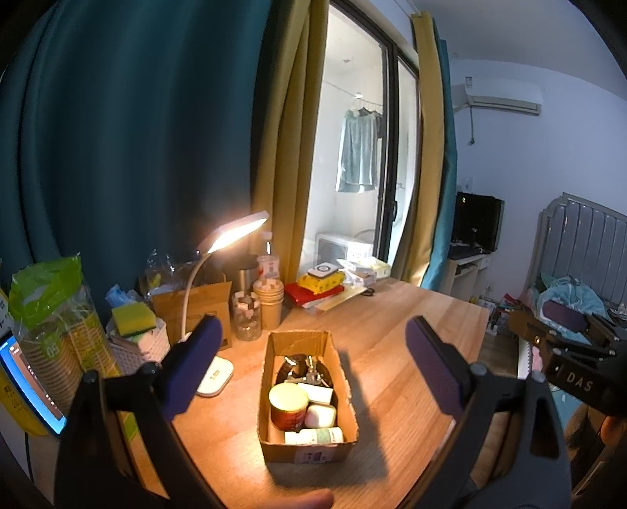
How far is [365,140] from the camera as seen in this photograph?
1.958 metres

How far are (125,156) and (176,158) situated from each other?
0.385 ft

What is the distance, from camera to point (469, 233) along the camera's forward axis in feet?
5.552

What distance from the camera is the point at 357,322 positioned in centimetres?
62.7

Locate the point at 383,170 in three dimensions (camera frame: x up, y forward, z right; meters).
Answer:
(0.480, 1.300, 0.419)

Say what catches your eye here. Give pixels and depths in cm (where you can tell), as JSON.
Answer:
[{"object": "small white case", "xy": [320, 416], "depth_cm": 30.4}, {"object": "wooden table", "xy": [385, 346], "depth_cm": 52.2}, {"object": "glass jar", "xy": [246, 315]}, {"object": "cream lid", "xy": [289, 405], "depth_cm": 28.5}, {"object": "lit white desk lamp", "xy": [234, 233]}, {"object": "white block", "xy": [315, 392], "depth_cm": 33.1}]

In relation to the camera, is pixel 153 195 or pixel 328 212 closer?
pixel 153 195

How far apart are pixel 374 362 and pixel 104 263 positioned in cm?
59.9

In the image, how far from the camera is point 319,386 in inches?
14.18

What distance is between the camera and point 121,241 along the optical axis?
36.8cm

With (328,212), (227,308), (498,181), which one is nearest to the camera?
(227,308)

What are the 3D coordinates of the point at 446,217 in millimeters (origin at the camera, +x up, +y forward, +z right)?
(200, 1183, 760)

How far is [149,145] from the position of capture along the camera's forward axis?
37.2 cm

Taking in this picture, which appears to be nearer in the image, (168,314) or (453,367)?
(453,367)

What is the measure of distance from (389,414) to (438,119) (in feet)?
4.814

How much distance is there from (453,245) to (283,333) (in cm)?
160.2

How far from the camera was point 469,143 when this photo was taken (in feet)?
5.794

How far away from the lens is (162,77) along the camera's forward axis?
33.0cm
